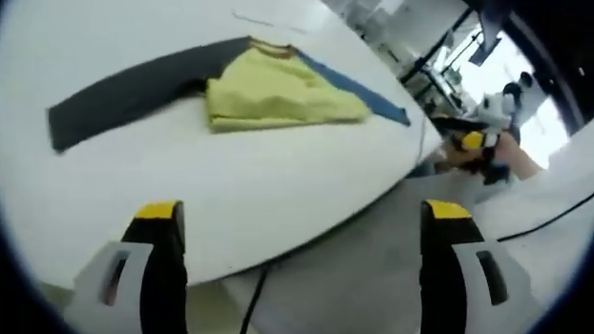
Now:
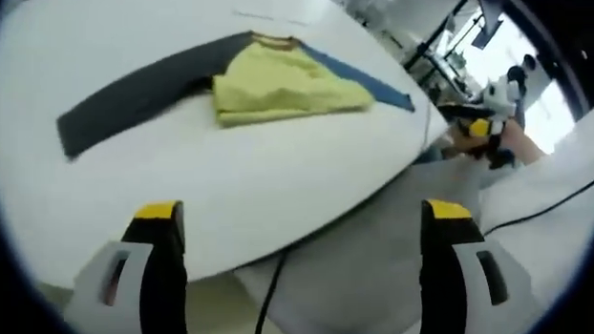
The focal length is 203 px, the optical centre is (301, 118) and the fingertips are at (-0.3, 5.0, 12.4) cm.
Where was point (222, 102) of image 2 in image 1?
[216, 106]
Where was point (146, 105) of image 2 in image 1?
[135, 104]
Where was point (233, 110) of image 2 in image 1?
[227, 115]
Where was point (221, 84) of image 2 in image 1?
[215, 88]
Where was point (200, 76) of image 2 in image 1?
[194, 78]
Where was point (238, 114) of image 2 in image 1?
[232, 119]
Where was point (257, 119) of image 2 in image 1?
[251, 126]
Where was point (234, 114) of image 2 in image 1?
[228, 120]
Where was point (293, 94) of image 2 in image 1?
[289, 104]
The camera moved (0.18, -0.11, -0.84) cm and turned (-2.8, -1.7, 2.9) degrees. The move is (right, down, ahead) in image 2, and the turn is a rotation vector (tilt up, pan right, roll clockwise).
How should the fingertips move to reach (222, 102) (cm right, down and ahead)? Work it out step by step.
Same point in image 1: (216, 106)
Lens distortion: small
With the camera's turn undone = (216, 106) rotated by (2.8, 1.7, -2.9) degrees = (222, 100)
Disparity in y = 100 - 102 = -2 px, too small to triangulate
Depth by eye ~ 27.6 cm
Right of the camera ~ -11.5 cm
Down from the camera ~ -2.3 cm
Offset = (right, down, depth) - fingertips = (-11.5, -2.3, 27.6) - (-0.3, 5.0, 12.4) = (-11.2, -7.3, 15.2) cm
Between the fingers? no
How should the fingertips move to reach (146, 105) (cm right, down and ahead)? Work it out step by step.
Same point in image 1: (135, 104)
Lens distortion: too large to triangulate
Depth by eye ~ 23.7 cm
Right of the camera ~ -23.1 cm
Down from the camera ~ -1.9 cm
Offset = (right, down, depth) - fingertips = (-23.1, -1.9, 23.7) - (-0.3, 5.0, 12.4) = (-22.8, -6.9, 11.3) cm
Between the fingers? no
